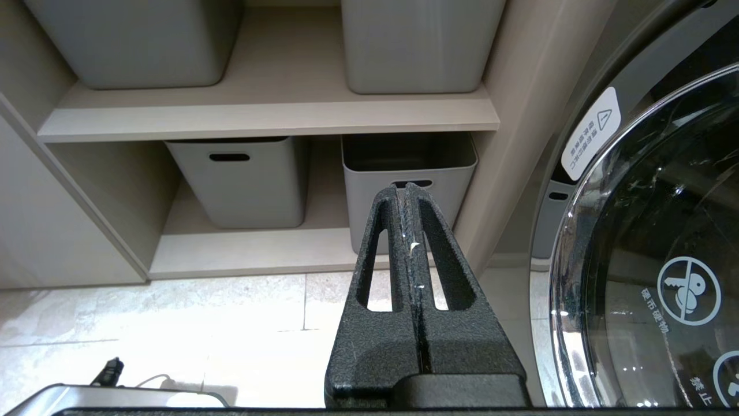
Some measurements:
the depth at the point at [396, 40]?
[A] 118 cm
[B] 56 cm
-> B
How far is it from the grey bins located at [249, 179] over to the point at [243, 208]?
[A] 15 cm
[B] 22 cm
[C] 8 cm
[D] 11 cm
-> D
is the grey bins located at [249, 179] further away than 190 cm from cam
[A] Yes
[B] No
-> B
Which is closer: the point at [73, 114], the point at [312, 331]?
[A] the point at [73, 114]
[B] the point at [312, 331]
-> A
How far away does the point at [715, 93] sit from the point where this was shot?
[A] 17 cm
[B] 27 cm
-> B
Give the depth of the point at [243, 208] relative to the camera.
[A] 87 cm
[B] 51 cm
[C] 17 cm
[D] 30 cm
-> A
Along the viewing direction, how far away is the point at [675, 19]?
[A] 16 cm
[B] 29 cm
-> B
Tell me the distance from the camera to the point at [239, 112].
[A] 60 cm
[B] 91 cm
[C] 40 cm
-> A
